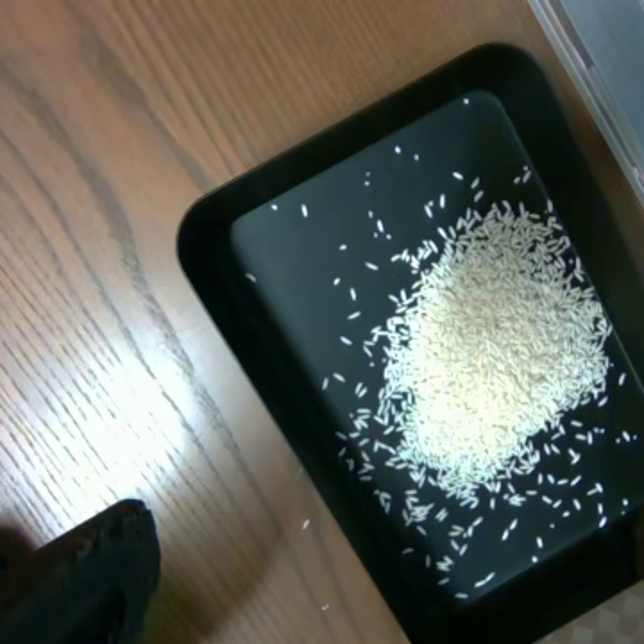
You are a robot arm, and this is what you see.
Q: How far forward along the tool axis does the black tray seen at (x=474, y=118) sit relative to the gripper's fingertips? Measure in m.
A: 0.245 m along the approach axis.
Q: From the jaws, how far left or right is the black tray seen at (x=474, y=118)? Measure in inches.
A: Probably 1.6 in right.
